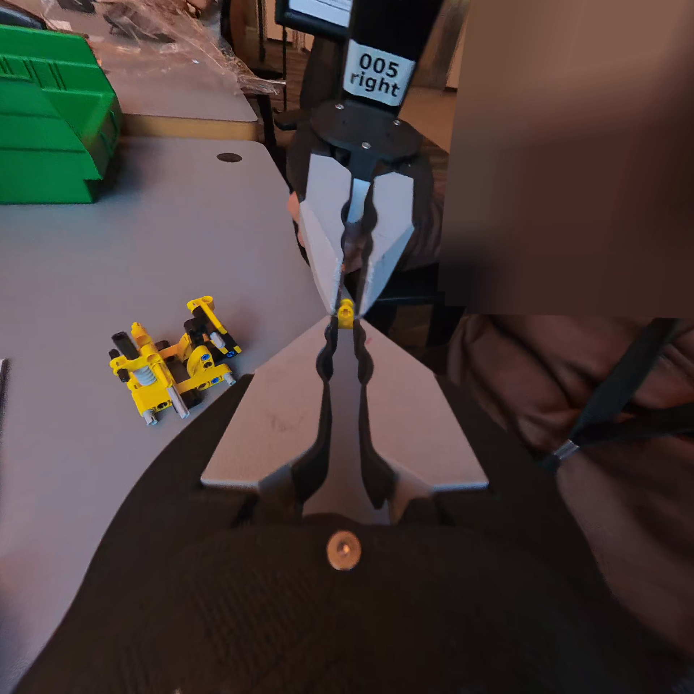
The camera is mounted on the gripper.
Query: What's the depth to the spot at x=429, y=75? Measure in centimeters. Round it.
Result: 442
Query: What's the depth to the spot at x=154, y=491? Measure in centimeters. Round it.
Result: 6
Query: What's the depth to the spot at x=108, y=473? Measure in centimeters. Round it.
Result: 15
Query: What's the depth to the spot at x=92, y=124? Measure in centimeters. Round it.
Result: 31
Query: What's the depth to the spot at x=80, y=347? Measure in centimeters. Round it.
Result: 20
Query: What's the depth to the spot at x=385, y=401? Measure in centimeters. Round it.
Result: 9
